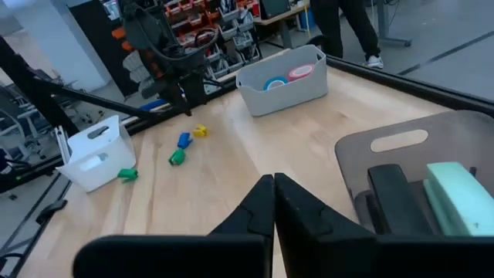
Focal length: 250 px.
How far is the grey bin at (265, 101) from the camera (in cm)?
51.1
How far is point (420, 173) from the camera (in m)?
0.277
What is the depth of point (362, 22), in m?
2.136
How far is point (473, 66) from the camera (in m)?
1.904
